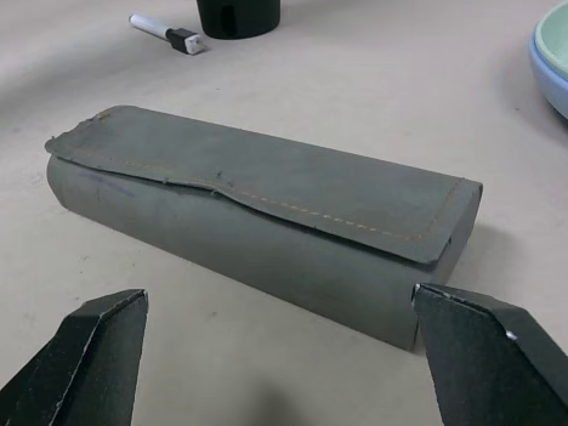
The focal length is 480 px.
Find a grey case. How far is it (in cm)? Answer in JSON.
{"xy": [335, 232], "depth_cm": 12.6}
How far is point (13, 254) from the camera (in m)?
0.189
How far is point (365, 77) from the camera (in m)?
0.264
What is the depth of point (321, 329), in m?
0.141
